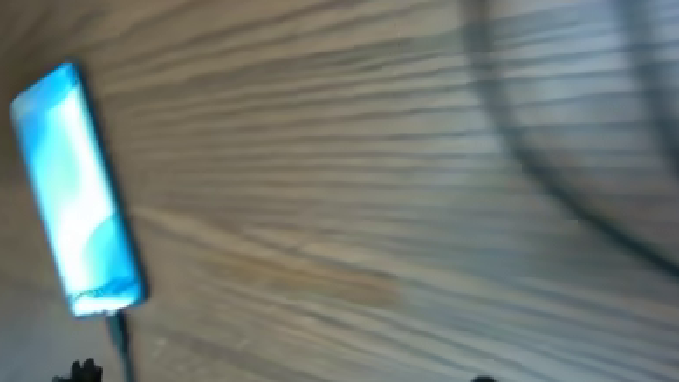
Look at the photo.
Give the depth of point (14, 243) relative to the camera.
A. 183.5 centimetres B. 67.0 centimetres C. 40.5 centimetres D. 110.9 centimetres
C.
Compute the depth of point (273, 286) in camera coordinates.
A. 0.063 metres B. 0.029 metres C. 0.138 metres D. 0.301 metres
D.
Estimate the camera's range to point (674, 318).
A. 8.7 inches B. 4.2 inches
A.
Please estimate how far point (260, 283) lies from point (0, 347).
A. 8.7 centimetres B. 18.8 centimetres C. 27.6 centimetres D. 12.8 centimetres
C.
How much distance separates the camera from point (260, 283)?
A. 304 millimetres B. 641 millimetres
A.
